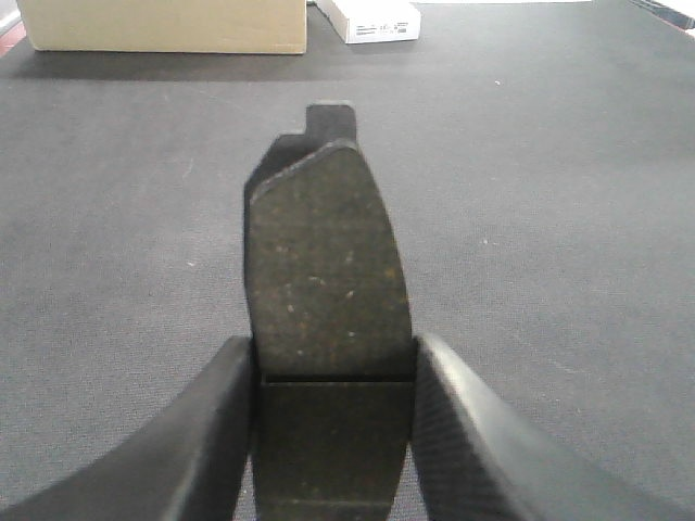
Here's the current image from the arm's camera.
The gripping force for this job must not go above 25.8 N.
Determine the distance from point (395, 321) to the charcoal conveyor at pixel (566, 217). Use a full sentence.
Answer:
distance from point (395, 321) to the charcoal conveyor at pixel (566, 217) is roughly 496 mm
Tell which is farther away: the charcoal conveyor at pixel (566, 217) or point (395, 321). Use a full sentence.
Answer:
Of the charcoal conveyor at pixel (566, 217) and point (395, 321), the more remote from the camera is the charcoal conveyor at pixel (566, 217).
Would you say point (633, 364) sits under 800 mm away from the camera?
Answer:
Yes.
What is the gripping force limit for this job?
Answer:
25.8 N
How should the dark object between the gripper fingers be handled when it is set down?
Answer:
Lower it gently until it rests on the surface, then open the fingers slowly.
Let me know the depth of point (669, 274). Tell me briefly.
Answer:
The range from the camera to point (669, 274) is 488 mm.
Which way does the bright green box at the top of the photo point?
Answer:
The boxes at the top are not green; one is tan and the other is white.
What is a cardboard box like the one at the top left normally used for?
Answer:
Packing and shipping goods
